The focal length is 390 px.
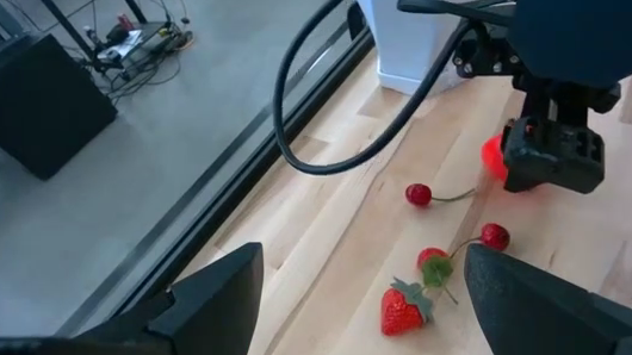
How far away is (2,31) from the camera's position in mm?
2610

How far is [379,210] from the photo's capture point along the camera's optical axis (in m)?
0.377

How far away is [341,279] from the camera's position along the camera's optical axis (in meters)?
0.339

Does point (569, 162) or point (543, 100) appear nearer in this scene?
point (569, 162)

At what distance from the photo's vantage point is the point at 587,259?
0.937 ft

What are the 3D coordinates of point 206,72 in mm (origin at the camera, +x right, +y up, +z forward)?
(-737, 714, 2671)

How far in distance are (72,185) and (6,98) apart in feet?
1.757

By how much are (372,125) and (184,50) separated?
2887 mm

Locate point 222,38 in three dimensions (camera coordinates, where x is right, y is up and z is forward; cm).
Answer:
(-69.6, 103.5, 294.2)

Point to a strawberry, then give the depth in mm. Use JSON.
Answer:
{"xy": [403, 311], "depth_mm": 276}

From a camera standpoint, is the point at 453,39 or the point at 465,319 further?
the point at 465,319

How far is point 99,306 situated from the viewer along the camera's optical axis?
62.93 inches

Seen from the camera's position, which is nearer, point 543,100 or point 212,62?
point 543,100

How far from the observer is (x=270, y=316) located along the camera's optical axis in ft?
1.105

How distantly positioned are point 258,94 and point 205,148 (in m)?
0.463

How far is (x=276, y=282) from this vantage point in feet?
1.172

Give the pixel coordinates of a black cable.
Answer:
[278, 95]

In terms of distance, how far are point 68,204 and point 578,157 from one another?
8.036ft

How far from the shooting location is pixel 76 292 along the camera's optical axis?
5.540 ft
